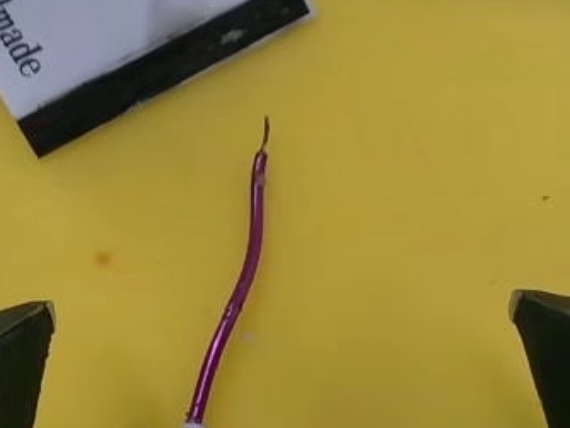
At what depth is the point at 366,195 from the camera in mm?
161

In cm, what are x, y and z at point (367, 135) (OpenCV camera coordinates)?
(2.0, -1.9, 16.8)

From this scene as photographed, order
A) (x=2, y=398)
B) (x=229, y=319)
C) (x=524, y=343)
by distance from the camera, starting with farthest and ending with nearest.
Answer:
(x=229, y=319) > (x=524, y=343) > (x=2, y=398)

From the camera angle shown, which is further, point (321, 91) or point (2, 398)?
point (321, 91)

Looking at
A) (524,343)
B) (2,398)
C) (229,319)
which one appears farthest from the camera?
(229,319)

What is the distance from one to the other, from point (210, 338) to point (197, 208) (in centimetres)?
3.2

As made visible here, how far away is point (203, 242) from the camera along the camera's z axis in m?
0.154

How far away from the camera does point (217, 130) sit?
166 mm

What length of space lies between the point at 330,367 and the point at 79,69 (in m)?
0.095

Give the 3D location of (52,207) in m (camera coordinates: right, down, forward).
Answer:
(-0.055, -0.001, 0.155)

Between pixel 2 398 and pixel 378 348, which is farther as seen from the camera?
pixel 378 348

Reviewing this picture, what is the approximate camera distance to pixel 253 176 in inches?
6.33

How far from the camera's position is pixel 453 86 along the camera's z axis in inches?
6.90

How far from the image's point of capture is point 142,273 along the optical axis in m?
0.150

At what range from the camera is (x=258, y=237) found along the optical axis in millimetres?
155

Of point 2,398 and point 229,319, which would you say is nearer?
point 2,398

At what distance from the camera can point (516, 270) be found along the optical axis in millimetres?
155

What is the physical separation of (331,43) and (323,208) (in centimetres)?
4.8

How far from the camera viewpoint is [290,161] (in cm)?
16.3

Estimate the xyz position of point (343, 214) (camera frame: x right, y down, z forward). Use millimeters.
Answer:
(13, 0, 158)

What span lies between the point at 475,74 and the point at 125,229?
3.80 inches

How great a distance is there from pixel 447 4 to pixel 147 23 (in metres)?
0.079

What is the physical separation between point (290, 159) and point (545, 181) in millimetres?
61
